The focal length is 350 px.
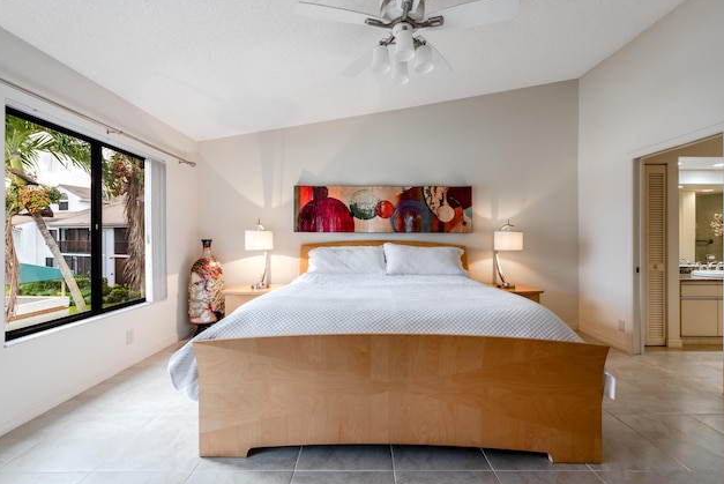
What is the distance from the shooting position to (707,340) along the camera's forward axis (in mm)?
3618

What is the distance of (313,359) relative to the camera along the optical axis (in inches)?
67.4

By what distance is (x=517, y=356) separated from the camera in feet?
5.42

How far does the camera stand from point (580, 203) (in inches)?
158

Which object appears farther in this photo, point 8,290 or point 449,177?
point 449,177

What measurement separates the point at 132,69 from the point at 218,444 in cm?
257

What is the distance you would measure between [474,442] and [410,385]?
420mm

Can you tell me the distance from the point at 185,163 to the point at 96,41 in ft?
5.71

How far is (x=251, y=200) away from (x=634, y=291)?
4066 millimetres

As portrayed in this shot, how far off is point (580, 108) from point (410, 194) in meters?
2.21

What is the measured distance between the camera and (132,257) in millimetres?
3226

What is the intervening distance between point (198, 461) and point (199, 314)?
7.06 ft

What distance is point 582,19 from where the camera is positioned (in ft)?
9.14

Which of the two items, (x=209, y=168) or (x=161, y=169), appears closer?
(x=161, y=169)

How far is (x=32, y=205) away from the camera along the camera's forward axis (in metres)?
2.32

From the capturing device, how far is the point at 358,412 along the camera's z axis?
5.69 feet

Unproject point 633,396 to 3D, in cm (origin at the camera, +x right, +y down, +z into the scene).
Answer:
(190, 108, 243)

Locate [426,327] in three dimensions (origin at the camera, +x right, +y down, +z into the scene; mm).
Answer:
(330, 436, 1776)

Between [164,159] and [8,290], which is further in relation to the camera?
[164,159]

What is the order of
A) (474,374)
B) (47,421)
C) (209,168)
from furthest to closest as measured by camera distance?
(209,168) → (47,421) → (474,374)

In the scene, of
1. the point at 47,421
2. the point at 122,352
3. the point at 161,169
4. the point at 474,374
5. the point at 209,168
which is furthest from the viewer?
the point at 209,168

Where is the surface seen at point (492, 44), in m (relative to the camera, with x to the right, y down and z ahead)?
(1.10, -1.67, 2.94)

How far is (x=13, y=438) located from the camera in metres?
1.94
